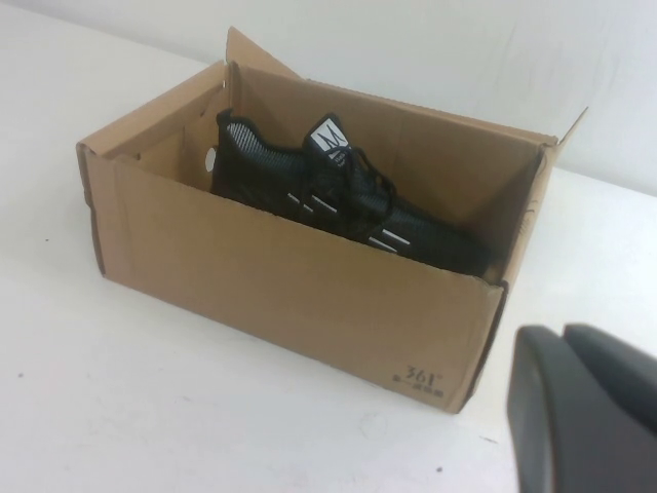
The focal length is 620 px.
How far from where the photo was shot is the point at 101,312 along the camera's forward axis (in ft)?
1.682

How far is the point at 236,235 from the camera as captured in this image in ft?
1.423

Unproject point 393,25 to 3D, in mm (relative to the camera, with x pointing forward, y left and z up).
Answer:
(760, -90, 279)

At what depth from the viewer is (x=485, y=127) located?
22.54 inches

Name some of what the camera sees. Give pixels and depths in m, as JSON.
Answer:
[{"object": "box", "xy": [286, 282], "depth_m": 0.440}, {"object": "shoe", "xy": [339, 196], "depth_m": 0.553}]

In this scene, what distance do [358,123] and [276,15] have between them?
12.55 inches

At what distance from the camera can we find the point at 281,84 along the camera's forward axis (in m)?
0.613

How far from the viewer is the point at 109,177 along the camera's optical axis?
18.16 inches

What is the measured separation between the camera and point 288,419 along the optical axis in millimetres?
440

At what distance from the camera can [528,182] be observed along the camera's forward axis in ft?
1.859

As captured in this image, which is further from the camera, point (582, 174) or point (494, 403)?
point (582, 174)

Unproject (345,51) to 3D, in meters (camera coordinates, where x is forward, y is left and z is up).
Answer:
(0.809, -0.034, 0.263)

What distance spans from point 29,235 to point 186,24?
0.483 meters

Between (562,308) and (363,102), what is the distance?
265 mm

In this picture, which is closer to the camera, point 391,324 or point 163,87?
point 391,324

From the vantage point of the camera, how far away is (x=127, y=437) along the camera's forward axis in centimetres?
41.8

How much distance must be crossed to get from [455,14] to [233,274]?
44.9 cm
